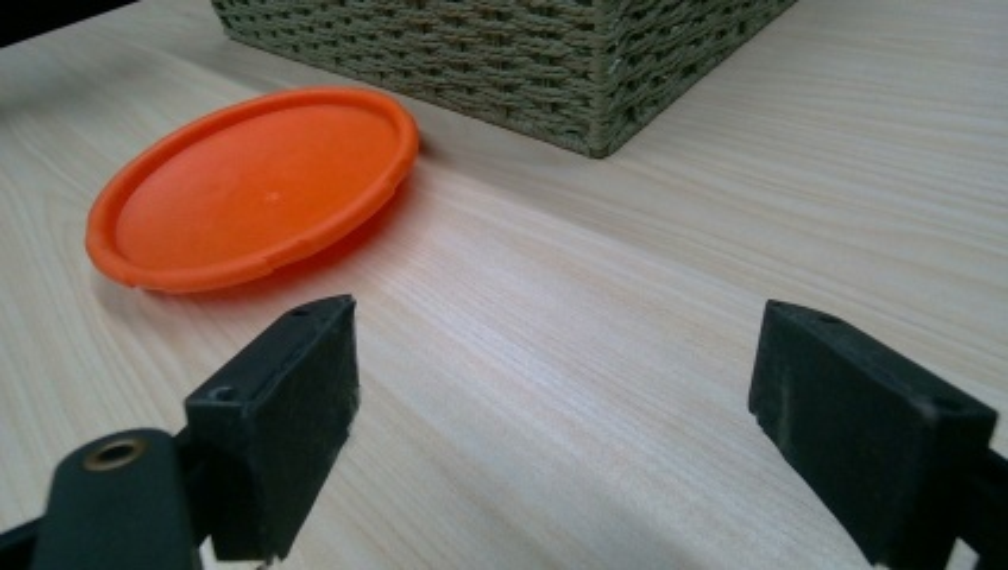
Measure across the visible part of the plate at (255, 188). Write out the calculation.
True size ≈ 14.8 cm
Opposite edges: (91, 260), (413, 119)
Apparent size = √((413 − 91)² + (260 − 119)²) = 352 px
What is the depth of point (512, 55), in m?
0.24
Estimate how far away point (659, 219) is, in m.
0.21
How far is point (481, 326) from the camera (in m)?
0.18
